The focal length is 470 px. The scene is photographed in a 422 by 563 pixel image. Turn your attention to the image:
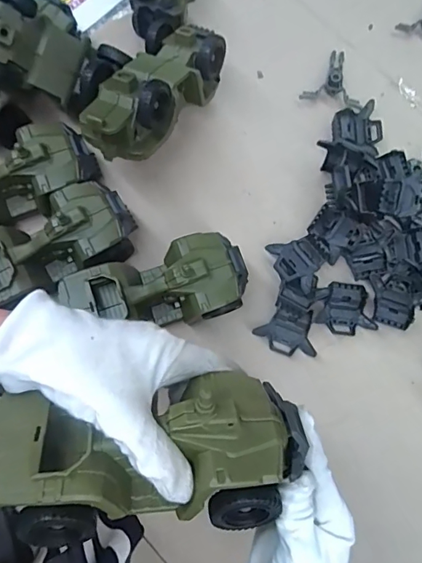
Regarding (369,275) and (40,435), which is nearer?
(40,435)

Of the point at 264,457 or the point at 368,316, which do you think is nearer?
the point at 264,457

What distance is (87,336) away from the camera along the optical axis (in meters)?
0.276

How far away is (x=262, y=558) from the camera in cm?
32.0

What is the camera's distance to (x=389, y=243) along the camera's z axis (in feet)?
1.746

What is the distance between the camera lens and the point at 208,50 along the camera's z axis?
505 millimetres

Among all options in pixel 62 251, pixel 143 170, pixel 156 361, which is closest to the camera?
pixel 156 361

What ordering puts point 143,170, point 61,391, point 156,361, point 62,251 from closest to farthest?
point 61,391
point 156,361
point 62,251
point 143,170

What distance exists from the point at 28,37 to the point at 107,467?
42.0 cm

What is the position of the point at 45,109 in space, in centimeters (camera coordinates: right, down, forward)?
(-19.5, -20.3, 56.7)

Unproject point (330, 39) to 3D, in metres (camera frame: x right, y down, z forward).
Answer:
(0.149, -0.302, 0.604)

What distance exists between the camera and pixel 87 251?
47.0 centimetres

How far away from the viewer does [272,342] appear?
508mm

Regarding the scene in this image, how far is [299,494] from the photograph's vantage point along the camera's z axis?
289mm

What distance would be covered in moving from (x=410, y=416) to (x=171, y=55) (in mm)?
463

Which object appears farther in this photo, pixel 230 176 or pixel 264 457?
pixel 230 176

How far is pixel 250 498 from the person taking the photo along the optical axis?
27.5 centimetres

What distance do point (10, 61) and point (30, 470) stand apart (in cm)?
39.5

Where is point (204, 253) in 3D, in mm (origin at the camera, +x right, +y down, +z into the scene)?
(-6, -27, 469)

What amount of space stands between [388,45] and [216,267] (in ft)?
1.244

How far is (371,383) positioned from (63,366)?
358 millimetres

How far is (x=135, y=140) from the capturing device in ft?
1.554

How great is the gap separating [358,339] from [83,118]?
35.7cm
